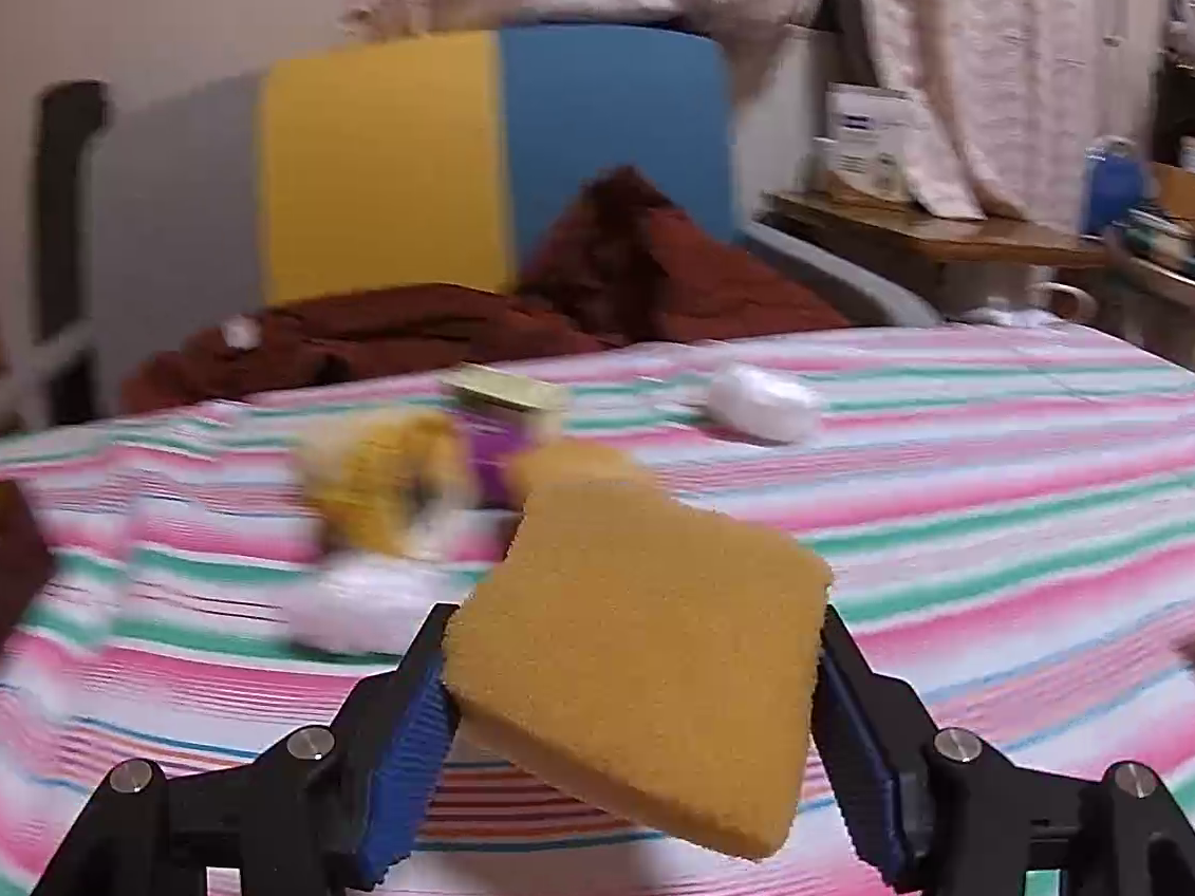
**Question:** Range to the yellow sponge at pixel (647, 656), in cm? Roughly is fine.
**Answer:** It's 10cm away.

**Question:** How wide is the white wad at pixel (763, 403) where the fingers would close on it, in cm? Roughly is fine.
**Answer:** 4cm

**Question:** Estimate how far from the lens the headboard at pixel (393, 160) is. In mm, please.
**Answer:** I'd estimate 862mm.

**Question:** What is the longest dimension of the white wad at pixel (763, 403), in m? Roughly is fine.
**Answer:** 0.07m, roughly.

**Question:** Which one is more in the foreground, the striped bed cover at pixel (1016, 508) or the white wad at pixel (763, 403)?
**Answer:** It looks like the striped bed cover is nearer.

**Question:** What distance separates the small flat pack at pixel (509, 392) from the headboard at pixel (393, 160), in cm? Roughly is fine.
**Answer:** 70cm

